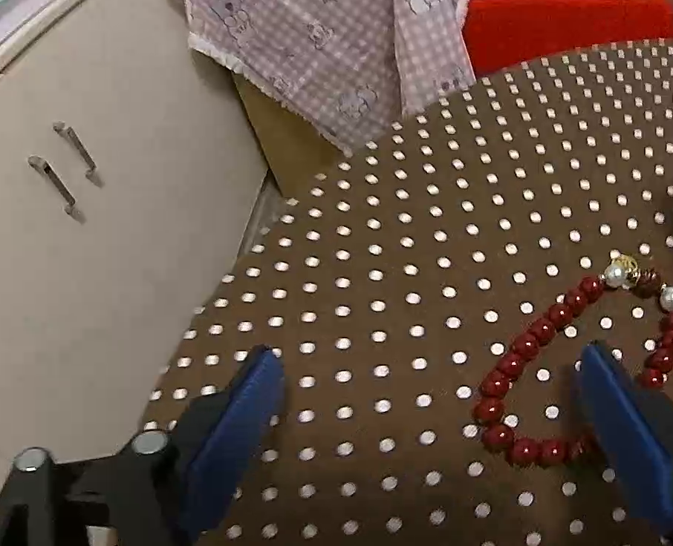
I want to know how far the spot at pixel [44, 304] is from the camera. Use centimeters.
51.9 cm
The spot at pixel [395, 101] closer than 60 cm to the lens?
no
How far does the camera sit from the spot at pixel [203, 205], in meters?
0.909 m
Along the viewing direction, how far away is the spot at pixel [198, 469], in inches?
3.0 in
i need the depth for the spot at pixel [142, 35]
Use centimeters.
67.1 cm
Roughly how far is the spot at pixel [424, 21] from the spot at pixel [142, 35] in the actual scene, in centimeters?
48.9 cm
